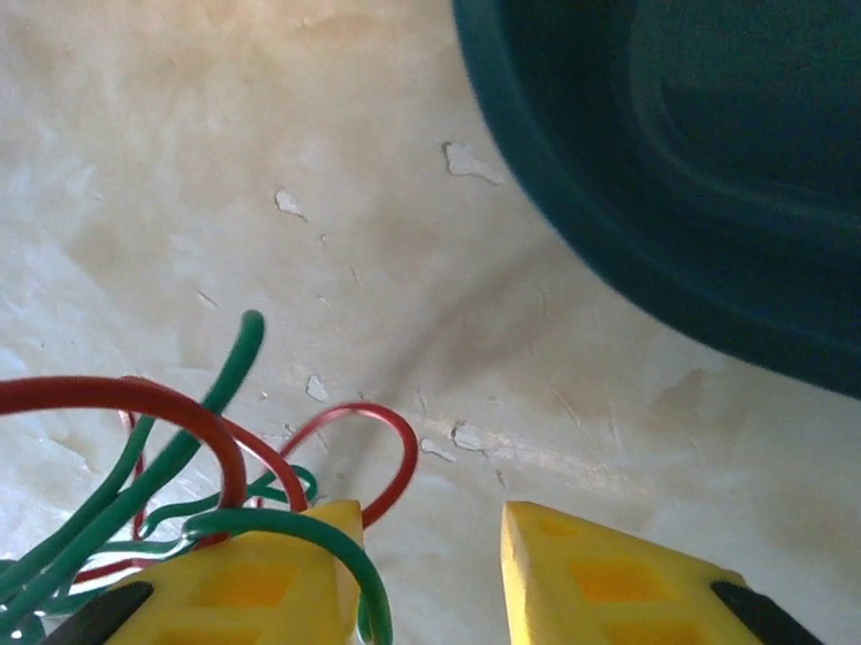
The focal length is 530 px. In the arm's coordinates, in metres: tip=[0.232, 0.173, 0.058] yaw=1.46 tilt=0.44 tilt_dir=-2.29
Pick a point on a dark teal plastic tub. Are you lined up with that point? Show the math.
Dark teal plastic tub: pixel (682, 135)
Spot straight below the gripper: (502, 426)
Error right in the image: about 0.037 m
Error up in the image: about 0.071 m
Image right, in the arm's axes = (cos(yaw), sin(yaw)) = (cos(1.46), sin(1.46)) = (0.111, 0.994)
Image up, in the arm's axes = (-sin(yaw), cos(yaw)) = (-0.994, 0.111)
Move = error right * image right + error up * image up = 0.037 * (0.111, 0.994) + 0.071 * (-0.994, 0.111) = (-0.066, 0.045) m
Goal = tip + move = (0.232, 0.173) + (-0.066, 0.045) = (0.166, 0.218) m
Length of the move = sqrt((-0.066)^2 + 0.045^2) = 0.080 m
Lined up (within 0.02 m)? 0.080 >= 0.02, so no
